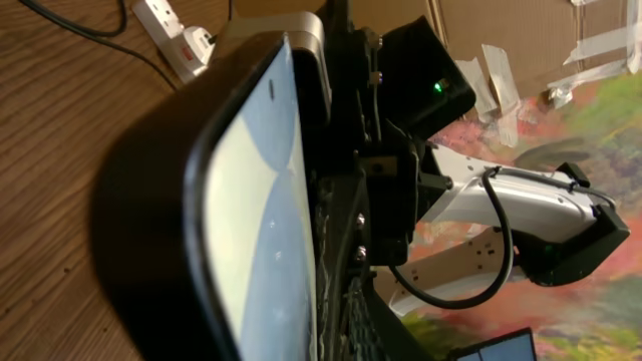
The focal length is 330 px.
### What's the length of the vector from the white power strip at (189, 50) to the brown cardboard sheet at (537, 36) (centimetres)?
Approx. 80.8 centimeters

